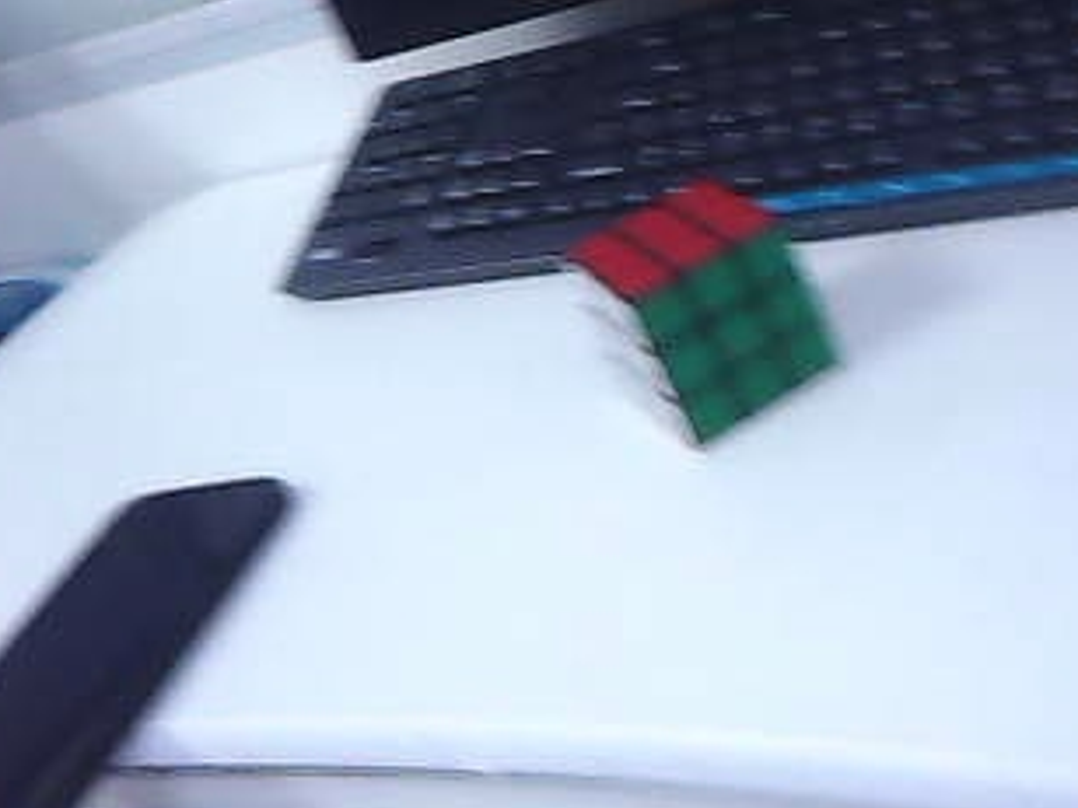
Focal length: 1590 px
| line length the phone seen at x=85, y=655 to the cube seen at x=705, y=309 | 0.23 meters |
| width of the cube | 0.06 meters |
